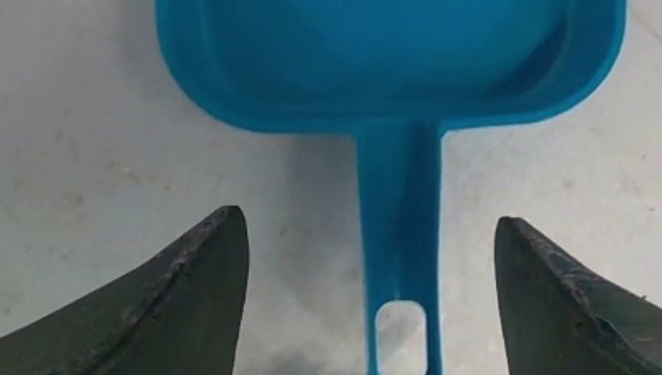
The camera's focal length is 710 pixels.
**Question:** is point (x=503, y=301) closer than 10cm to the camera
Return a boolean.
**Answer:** False

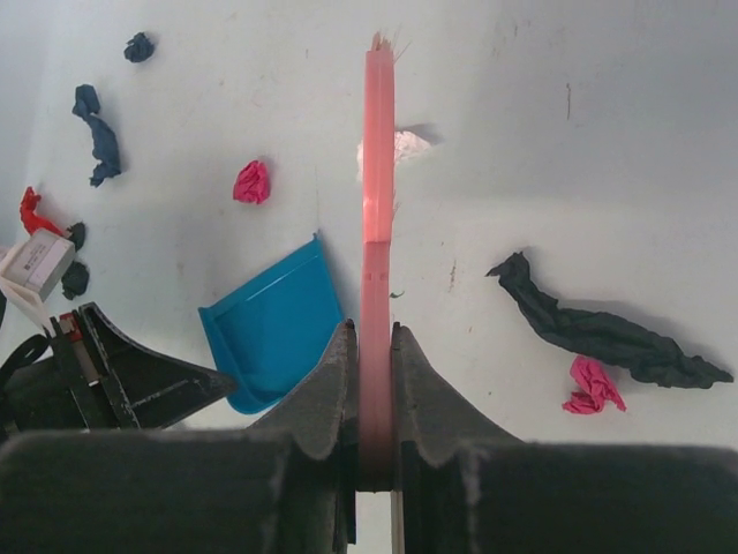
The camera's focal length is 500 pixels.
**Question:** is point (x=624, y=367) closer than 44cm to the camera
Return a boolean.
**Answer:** True

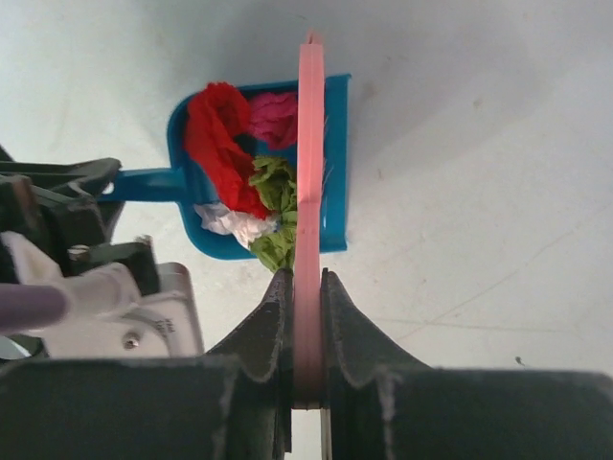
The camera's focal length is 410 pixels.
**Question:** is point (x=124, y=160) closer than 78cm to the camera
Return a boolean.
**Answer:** True

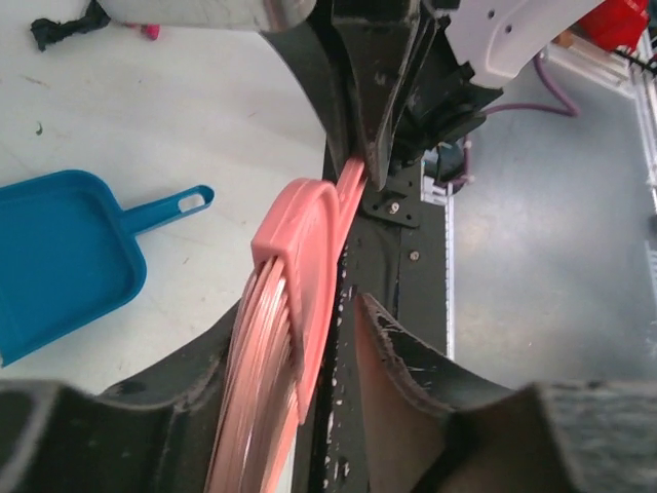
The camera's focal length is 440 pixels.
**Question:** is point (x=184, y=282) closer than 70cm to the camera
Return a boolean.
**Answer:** True

